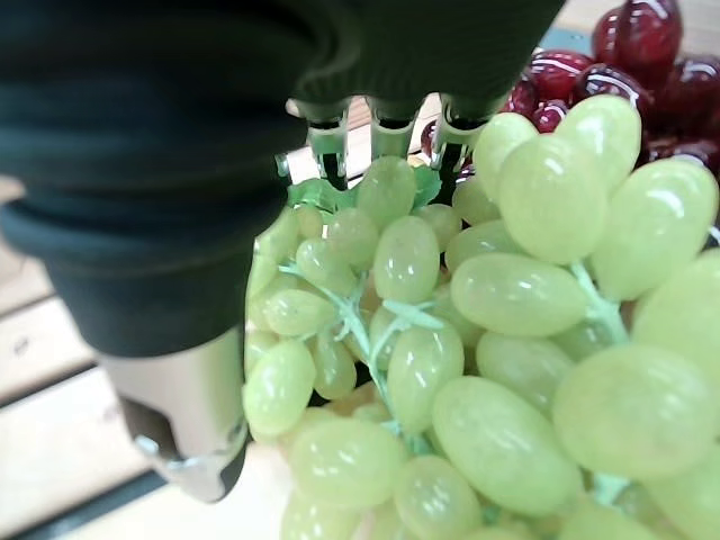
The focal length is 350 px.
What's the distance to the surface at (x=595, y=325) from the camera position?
3.2 inches
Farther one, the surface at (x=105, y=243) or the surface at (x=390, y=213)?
the surface at (x=390, y=213)
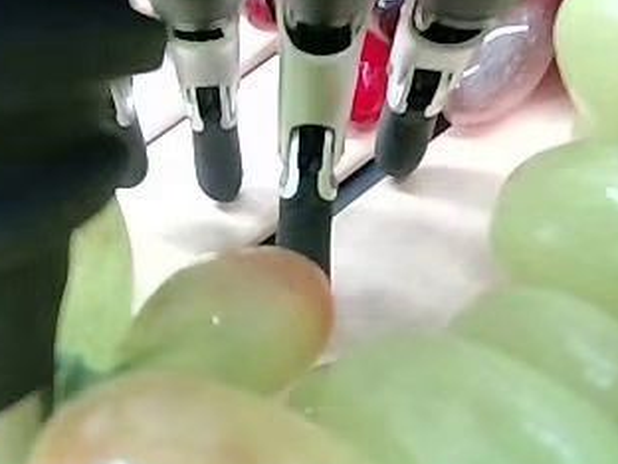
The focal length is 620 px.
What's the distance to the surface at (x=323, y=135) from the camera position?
5.5 inches
